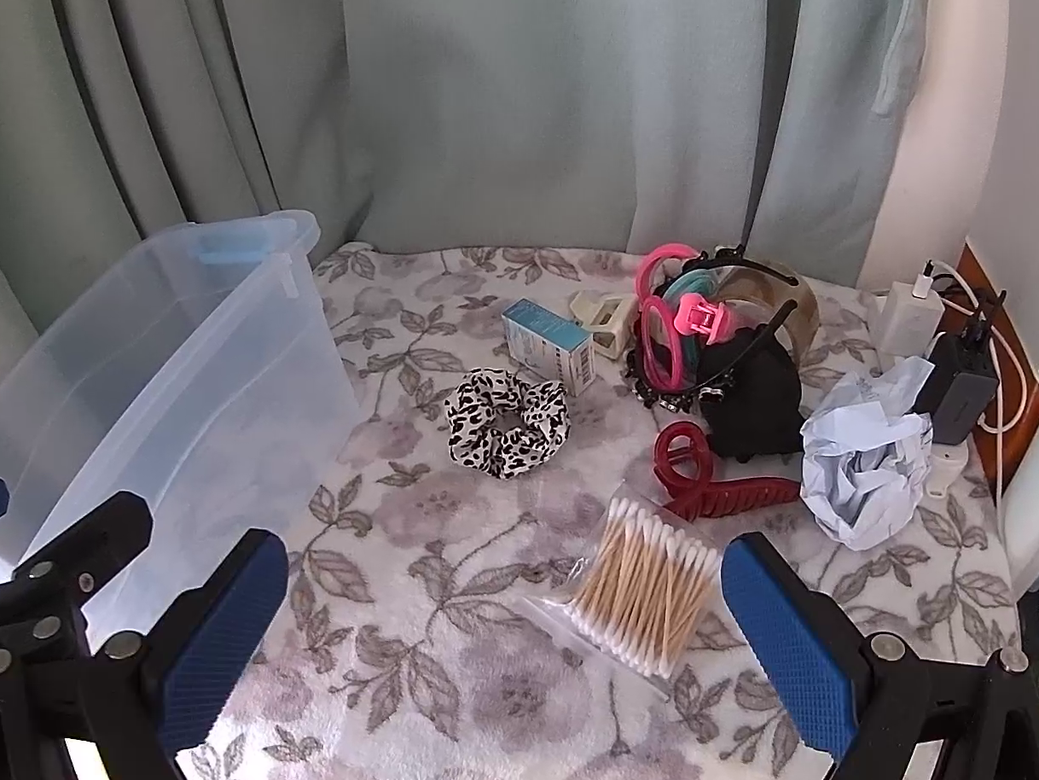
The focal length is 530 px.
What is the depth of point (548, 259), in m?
0.498
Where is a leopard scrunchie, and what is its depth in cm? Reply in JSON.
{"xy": [508, 423], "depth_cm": 33.4}
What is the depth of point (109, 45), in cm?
28.2
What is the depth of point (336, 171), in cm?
51.7
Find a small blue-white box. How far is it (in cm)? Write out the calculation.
Pixel: (547, 344)
Edges: (501, 318), (594, 371)
Span in the image = √((594 − 501)² + (371 − 318)²) = 107 px
True span ≈ 7.8 cm
Distance from the camera = focal length × true span ÷ span in the image = 530 × 7.8 ÷ 107 = 38.6 cm
